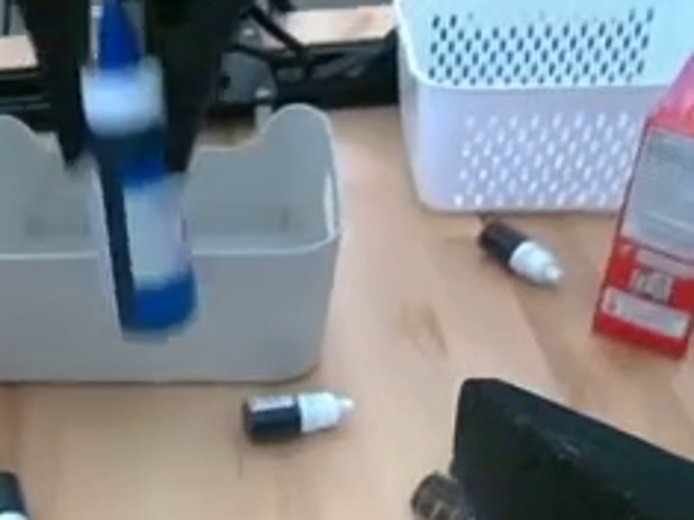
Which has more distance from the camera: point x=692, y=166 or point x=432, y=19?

point x=432, y=19

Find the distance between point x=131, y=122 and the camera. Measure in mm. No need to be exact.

299

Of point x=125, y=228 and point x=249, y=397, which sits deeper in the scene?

point x=249, y=397

